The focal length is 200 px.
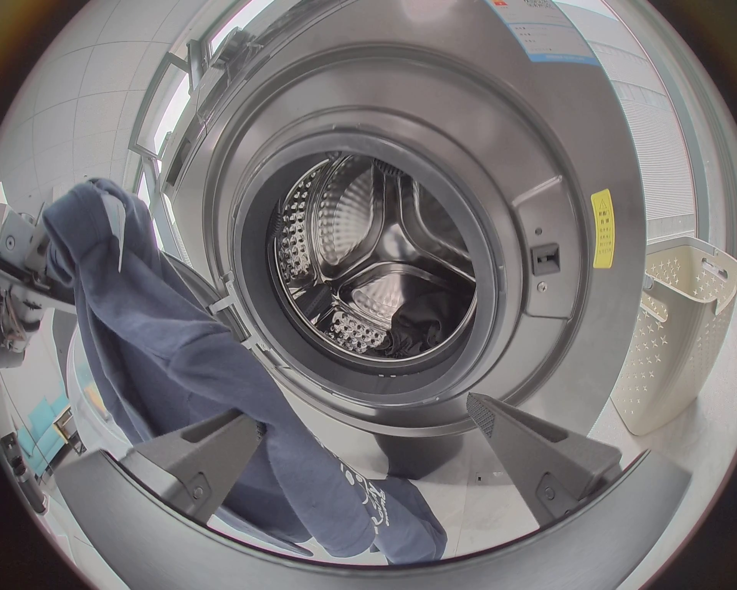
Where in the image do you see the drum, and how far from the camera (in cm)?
[362,254], 48.8 cm

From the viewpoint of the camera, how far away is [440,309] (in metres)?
0.323

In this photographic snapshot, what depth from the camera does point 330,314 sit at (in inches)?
21.66

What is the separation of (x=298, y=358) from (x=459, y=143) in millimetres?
323

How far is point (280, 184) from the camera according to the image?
192 millimetres

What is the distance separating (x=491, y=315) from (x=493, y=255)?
49 mm

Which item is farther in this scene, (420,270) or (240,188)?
(420,270)

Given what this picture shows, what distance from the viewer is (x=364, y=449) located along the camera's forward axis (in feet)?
1.110

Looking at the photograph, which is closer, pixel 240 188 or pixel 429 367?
pixel 240 188

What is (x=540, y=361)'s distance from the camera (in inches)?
5.60

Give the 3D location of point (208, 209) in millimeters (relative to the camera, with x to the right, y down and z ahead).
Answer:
(-228, -121, 221)

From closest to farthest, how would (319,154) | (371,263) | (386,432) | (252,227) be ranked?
(319,154) → (252,227) → (386,432) → (371,263)

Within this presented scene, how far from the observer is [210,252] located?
0.262m

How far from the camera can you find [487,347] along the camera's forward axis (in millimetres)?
158

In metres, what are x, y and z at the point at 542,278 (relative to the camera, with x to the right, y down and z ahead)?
(0.129, -0.012, 0.120)

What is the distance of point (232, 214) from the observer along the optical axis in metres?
0.205

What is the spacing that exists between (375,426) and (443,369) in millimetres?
163

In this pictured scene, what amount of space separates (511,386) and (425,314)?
183 mm
